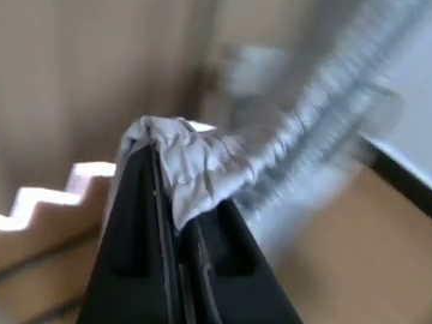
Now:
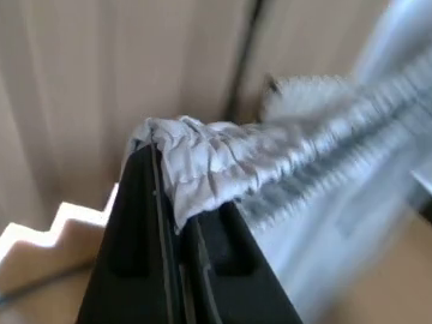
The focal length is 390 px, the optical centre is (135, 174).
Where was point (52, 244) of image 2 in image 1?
[22, 228]
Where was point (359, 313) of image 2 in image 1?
[324, 270]
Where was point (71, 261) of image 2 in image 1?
[43, 244]
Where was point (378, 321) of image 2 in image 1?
[342, 275]
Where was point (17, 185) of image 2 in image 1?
out of view
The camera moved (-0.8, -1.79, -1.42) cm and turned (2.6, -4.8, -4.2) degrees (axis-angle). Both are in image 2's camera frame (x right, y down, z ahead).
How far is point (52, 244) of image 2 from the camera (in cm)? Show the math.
Same point in image 1: (22, 228)
Lens distortion: small
Without the rotation = (22, 228) rotated by (-2.6, 4.8, 4.2) degrees = (52, 238)
Parallax in y = 238 − 244 = -6 px, too small to triangulate
Depth ≈ 115.5 cm
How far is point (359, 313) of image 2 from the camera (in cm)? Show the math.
Same point in image 1: (324, 270)
Lens distortion: small
Without the rotation = (324, 270) rotated by (-2.6, 4.8, 4.2) degrees = (360, 310)
Parallax in y = 310 − 313 = -3 px, too small to triangulate
Depth ≈ 108.8 cm
